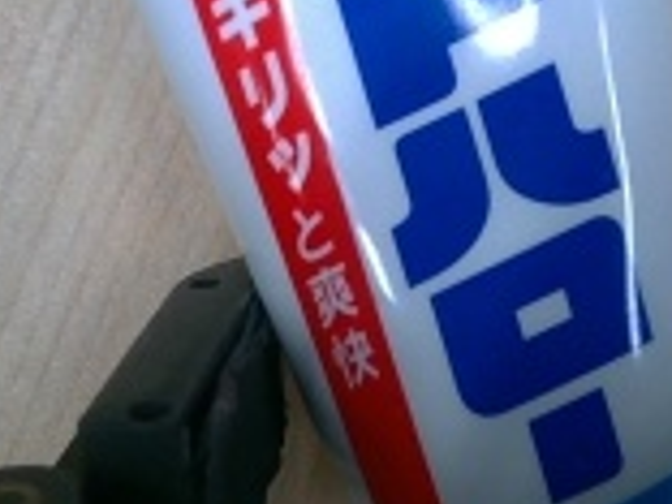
Q1. How far do you reckon the tube near x=471, y=127 is from point x=661, y=424? I need it in millimetres.
A1. 29 mm

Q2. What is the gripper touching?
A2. The black gripper finger appears to be against the side of a white container with blue and red Japanese print.

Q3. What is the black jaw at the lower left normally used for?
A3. Gripping objects

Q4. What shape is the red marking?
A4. It is a long, straight band.

